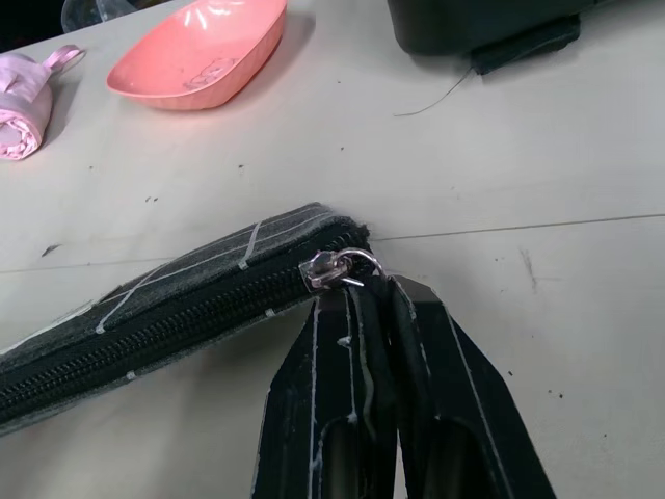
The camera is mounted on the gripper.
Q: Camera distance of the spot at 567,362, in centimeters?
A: 14.4 cm
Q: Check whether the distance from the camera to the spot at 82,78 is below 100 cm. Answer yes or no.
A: Yes
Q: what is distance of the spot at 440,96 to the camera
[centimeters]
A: 25.0 cm
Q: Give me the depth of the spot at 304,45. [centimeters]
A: 33.8 cm
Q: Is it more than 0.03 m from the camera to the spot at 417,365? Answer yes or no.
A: Yes
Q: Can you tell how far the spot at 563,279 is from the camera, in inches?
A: 6.4 in
